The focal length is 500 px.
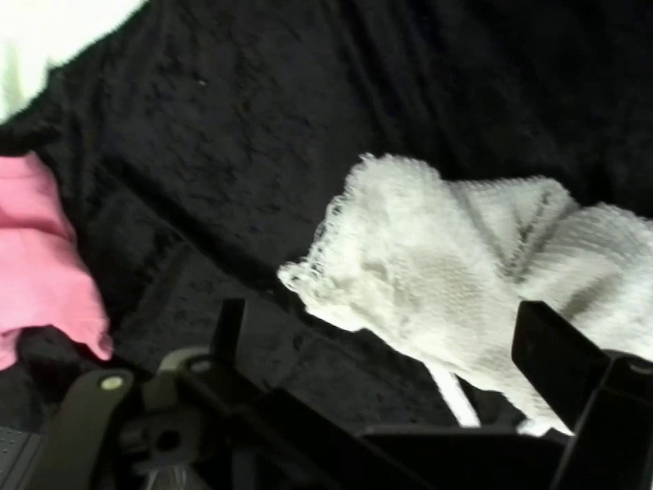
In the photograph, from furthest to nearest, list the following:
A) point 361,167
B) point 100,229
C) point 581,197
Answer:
point 100,229
point 581,197
point 361,167

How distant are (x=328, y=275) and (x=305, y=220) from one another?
0.125ft

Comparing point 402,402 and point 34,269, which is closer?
point 34,269

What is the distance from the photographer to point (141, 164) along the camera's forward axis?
0.31 meters

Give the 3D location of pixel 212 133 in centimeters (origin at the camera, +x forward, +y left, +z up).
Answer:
(29.5, 6.9, 6.7)

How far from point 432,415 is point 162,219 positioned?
245mm

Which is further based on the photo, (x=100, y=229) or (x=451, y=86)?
(x=100, y=229)

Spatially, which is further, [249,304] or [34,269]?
[249,304]

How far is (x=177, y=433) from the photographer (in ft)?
0.36

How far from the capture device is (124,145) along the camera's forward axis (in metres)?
0.30

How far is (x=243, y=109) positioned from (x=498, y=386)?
0.23 meters

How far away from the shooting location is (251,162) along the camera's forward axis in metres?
0.30

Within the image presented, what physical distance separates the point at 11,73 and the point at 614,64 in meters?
0.32

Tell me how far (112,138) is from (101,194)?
1.67 inches

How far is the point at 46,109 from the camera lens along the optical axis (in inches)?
11.70

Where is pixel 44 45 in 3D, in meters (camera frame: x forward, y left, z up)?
(0.267, 0.157, 0.111)

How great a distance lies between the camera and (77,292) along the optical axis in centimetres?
31.1

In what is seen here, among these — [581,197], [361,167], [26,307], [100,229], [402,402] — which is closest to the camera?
[361,167]

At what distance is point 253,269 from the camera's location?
0.34 meters

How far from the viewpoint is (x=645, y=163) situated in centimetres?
27.4

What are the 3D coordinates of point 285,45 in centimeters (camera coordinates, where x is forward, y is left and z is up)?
(26.7, 2.2, 10.7)

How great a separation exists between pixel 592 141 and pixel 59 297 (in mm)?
326

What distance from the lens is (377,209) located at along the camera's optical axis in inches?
10.36
